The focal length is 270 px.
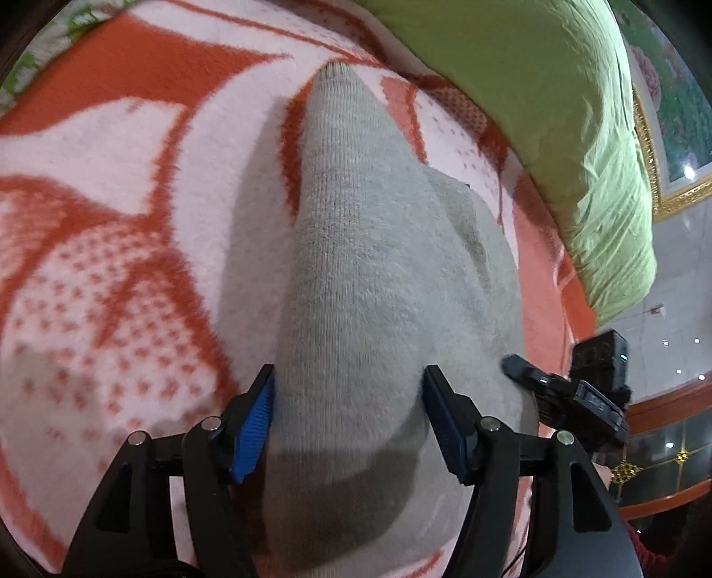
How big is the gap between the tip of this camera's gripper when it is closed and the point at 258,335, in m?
0.051

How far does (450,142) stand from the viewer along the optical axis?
0.897 ft

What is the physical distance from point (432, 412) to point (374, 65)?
1.118 ft

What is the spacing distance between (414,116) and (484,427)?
0.963 feet

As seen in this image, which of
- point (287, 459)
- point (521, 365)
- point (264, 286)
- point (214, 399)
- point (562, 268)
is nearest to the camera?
point (287, 459)

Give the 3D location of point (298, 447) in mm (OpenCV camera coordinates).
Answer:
(-19, 55, 91)

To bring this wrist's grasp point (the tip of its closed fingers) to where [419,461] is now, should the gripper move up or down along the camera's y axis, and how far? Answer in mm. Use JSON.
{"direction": "down", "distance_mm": 38}

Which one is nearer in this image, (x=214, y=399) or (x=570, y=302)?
(x=214, y=399)

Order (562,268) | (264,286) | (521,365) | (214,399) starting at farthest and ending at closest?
1. (562,268)
2. (521,365)
3. (264,286)
4. (214,399)

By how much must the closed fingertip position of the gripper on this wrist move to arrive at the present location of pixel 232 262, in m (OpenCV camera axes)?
(-0.063, -0.055, 0.006)

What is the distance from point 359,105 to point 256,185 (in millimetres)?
79

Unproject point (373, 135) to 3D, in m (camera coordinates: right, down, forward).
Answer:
(0.012, -0.092, 0.134)

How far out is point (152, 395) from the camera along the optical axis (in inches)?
3.81

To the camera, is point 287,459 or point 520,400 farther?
point 520,400

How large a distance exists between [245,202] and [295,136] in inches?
2.60

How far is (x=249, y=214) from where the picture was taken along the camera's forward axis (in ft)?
0.476

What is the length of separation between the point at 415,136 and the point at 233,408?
274 mm

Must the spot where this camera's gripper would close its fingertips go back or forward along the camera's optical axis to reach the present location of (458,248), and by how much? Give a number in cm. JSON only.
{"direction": "forward", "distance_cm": 5.0}

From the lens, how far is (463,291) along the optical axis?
17.1 cm

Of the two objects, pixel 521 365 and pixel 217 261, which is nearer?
pixel 217 261

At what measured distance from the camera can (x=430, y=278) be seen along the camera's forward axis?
0.141 metres

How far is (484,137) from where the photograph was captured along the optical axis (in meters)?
0.313

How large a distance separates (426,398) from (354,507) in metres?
0.055

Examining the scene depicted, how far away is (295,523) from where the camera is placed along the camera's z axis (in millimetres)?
83

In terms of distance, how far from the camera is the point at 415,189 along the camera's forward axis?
0.150m

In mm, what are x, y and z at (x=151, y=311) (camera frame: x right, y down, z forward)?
(-95, 6, 106)

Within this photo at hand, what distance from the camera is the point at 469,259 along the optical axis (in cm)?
18.9
